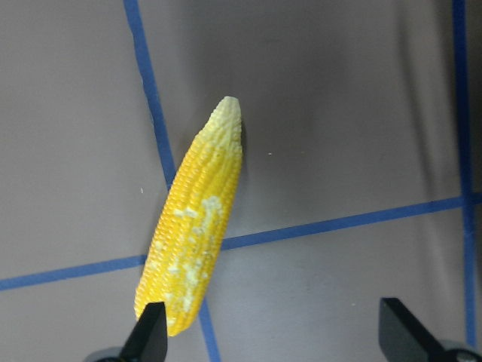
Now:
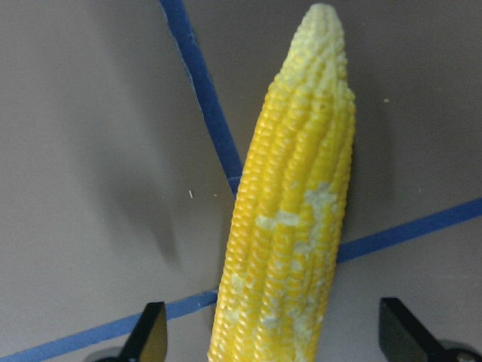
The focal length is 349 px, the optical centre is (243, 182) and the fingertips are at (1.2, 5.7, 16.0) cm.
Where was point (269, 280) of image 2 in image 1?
[175, 246]
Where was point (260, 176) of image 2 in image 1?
[180, 187]
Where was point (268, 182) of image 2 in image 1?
[183, 191]
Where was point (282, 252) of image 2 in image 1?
[184, 231]
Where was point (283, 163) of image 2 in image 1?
[192, 182]
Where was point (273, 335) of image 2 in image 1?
[173, 278]
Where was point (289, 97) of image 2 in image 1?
[202, 146]
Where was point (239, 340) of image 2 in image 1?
[154, 279]
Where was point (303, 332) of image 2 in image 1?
[192, 281]
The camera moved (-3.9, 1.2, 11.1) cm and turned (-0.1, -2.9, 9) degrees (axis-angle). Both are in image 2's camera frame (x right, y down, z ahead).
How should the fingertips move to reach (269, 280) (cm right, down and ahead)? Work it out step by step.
Same point in image 1: (175, 246)
Lens distortion: small
Without the rotation = (175, 246) rotated by (0.1, 2.9, -9) degrees = (204, 253)
Shift in x = 204 - 269 = -65 px
Pixels from centre = 204 - 243 = -39 px
Depth = (focal length * move right - pixels from centre * move ahead) / shift = (349 * (-3.9) - (-39) * 11.1) / (-65) = (-1361.1 - (-432.9)) / (-65) = -928.2 / (-65) = 14.3 cm
Right of the camera = (x - centre x) * depth / focal length = (269 - 243) * 14.3 / 349 = 1.1 cm
Down from the camera = (y - centre y) * depth / focal length = (280 - 182) * 14.3 / 349 = 4.0 cm
From the fingertips = (right, down, depth) - fingertips = (1.1, 4.0, 14.3) - (1.2, 5.7, 16.0) = (-0.1, -1.7, -1.7) cm
Between the fingers? no
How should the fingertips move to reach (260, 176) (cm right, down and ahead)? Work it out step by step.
Same point in image 1: (180, 187)
Lens distortion: small
Without the rotation = (180, 187) rotated by (0.1, 2.9, -9) degrees = (200, 195)
Shift in x = 200 - 260 = -60 px
Pixels from centre = 200 - 243 = -43 px
Depth = (focal length * move right - pixels from centre * move ahead) / shift = (349 * (-3.9) - (-43) * 11.1) / (-60) = (-1361.1 - (-477.3)) / (-60) = -883.8 / (-60) = 14.7 cm
Right of the camera = (x - centre x) * depth / focal length = (260 - 243) * 14.7 / 349 = 0.7 cm
Down from the camera = (y - centre y) * depth / focal length = (176 - 182) * 14.7 / 349 = -0.3 cm
From the fingertips = (right, down, depth) - fingertips = (0.7, -0.3, 14.7) - (1.2, 5.7, 16.0) = (-0.5, -6.0, -1.3) cm
Between the fingers? no
